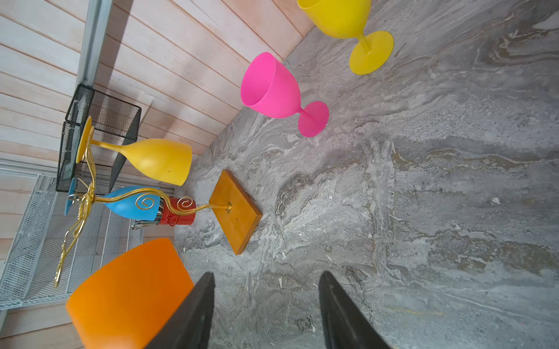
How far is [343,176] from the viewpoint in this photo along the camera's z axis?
350mm

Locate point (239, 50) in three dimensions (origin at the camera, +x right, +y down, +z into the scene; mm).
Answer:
(-70, -299, 515)

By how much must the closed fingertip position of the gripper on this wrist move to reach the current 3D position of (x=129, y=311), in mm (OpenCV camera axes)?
(-95, 43, 44)

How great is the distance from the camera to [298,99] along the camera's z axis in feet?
1.098

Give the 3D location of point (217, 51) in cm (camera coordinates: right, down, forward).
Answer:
(-12.7, -29.3, 50.9)

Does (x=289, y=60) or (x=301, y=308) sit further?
(x=289, y=60)

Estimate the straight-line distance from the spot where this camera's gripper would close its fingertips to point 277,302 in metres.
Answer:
0.367

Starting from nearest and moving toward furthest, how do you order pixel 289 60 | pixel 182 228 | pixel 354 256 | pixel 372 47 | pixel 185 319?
pixel 185 319 < pixel 354 256 < pixel 372 47 < pixel 289 60 < pixel 182 228

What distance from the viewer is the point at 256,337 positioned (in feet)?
1.384

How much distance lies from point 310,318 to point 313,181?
0.230 metres

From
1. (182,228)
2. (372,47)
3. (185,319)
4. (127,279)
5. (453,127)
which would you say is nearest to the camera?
(185,319)

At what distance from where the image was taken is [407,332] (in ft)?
0.822

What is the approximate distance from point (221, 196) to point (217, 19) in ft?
1.381

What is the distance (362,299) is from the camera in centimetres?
29.3

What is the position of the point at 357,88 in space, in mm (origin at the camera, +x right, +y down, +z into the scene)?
(171, -145, 362)

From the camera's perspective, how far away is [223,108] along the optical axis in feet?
2.150

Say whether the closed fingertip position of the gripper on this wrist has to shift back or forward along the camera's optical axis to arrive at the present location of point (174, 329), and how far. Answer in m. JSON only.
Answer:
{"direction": "back", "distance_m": 0.034}

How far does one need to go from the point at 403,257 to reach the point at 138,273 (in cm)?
31.3

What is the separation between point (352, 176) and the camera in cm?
33.9

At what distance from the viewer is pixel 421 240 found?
0.257m

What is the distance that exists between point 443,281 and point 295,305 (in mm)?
238

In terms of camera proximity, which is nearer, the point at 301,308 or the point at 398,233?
the point at 398,233

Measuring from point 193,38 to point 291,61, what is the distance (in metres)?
0.248

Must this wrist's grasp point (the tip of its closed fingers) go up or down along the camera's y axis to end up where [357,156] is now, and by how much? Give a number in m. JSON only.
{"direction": "up", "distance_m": 0.074}

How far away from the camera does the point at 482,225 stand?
8.75 inches

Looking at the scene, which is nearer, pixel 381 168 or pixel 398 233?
pixel 398 233

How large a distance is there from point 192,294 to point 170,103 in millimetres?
643
